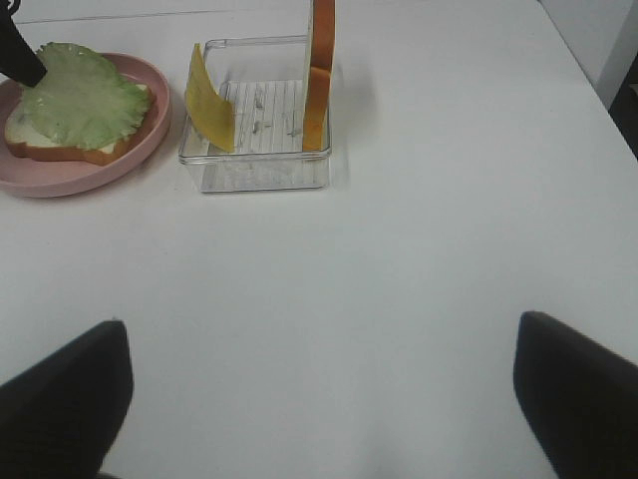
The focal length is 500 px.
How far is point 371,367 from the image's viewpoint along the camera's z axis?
347 millimetres

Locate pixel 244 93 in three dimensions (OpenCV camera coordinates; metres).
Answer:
(-0.083, -0.144, 0.559)

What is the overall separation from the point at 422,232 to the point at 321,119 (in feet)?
0.427

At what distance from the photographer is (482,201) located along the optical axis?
1.436ft

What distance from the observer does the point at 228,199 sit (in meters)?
0.459

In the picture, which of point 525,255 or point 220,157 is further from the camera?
point 220,157

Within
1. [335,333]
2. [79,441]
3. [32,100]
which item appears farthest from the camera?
[32,100]

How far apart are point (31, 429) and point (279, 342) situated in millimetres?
289

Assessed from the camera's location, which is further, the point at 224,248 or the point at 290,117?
the point at 290,117

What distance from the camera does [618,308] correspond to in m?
0.364

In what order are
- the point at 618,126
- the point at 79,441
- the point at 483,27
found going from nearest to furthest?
the point at 79,441
the point at 618,126
the point at 483,27

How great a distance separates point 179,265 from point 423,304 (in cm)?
19.9

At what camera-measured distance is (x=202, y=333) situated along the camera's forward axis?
0.372 m

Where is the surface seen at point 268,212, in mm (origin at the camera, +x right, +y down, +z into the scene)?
(-45, -9, 446)

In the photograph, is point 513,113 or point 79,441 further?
point 513,113

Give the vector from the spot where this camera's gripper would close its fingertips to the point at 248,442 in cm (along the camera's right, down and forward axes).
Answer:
(-4.5, 10.9, 20.0)

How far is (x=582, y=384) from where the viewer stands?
0.094m

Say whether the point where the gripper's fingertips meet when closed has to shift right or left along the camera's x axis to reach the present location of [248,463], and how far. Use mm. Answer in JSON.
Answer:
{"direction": "left", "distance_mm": 44}

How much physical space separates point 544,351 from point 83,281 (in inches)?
15.23

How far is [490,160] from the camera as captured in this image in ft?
1.537

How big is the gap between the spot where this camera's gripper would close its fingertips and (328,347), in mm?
245

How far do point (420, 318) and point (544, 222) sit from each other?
0.143m

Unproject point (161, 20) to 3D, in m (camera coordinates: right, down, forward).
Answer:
(-0.210, -0.270, 0.673)

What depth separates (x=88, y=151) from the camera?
48.0 centimetres

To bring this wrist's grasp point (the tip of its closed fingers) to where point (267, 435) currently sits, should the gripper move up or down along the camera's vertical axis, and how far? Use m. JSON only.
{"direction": "down", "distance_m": 0.106}

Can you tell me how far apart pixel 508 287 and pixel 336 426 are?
0.547 ft

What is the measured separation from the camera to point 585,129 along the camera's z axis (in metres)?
0.486
